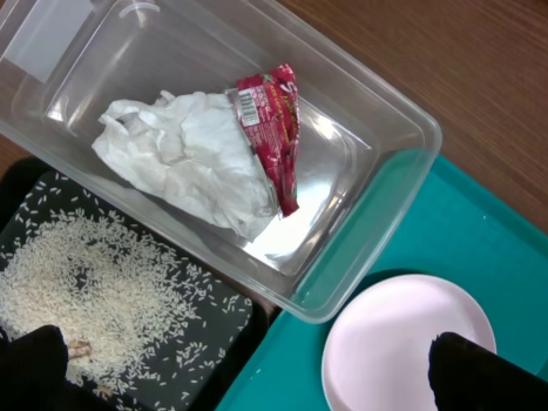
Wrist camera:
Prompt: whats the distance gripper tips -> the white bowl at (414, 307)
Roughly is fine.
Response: roughly 35 centimeters

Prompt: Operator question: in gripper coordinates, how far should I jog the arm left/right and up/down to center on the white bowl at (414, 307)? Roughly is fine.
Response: 17 centimeters right and 19 centimeters down

